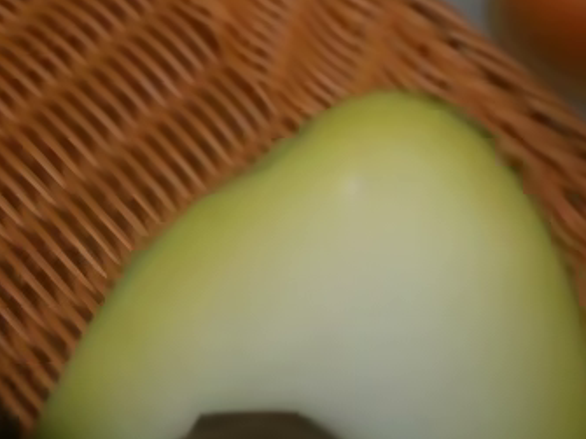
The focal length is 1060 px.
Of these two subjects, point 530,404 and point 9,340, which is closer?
point 530,404

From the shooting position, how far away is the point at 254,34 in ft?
0.947

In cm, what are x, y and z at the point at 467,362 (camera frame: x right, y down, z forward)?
(1.6, 1.3, 10.1)

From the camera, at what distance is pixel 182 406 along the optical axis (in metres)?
0.108

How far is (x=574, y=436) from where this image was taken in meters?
0.102

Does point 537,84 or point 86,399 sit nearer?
point 86,399

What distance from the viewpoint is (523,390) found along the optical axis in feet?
0.332

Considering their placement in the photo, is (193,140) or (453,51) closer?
(453,51)

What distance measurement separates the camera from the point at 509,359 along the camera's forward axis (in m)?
0.101

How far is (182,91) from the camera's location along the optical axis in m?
0.296

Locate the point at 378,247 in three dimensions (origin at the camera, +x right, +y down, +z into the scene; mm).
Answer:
(8, 3, 104)

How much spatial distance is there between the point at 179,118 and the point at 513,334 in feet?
0.663

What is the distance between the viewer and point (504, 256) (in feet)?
0.341

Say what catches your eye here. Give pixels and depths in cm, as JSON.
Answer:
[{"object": "avocado", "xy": [383, 273], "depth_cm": 10.4}]

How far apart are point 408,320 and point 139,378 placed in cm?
2.9

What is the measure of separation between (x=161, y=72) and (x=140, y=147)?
0.076 feet

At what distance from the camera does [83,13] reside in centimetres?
29.9
